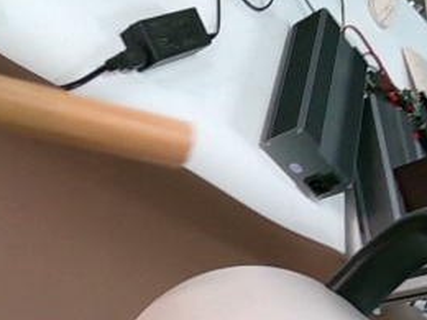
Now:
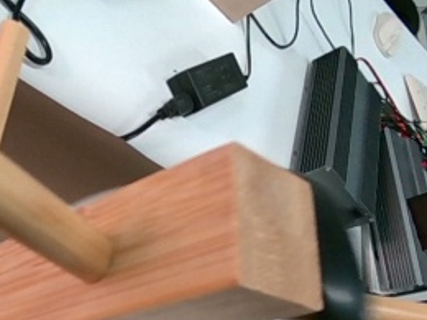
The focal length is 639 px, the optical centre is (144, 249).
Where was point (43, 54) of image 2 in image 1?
out of view
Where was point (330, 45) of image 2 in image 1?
[311, 7]
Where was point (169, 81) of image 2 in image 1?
[123, 33]
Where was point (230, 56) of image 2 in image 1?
[192, 11]
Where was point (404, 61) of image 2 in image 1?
[402, 33]
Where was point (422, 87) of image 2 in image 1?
[422, 61]
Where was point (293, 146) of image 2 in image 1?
[267, 110]
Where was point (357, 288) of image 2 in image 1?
moved
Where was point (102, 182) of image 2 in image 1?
hidden
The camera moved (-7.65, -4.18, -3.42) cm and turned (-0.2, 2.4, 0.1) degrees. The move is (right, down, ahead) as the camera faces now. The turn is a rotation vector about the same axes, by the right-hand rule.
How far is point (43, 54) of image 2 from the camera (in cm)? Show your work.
Same point in image 1: out of view, so can't triangulate
Depth by eye ≈ 55.9 cm
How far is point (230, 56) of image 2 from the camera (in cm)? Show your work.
Same point in image 1: (192, 11)
Lens distortion: small
Without the rotation = (192, 11) rotated by (0.2, -2.4, -0.1) degrees = (165, 9)
Shift in x = 165 - 230 = -65 px
Pixels from centre = 165 - 144 = 21 px
Depth = (focal length · move right - pixels from centre · move ahead) / shift = (639 · (-7.65) - 21 · (-3.42)) / (-65) = (-4888.35 - (-71.82)) / (-65) = -4816.53 / (-65) = 74.1 cm
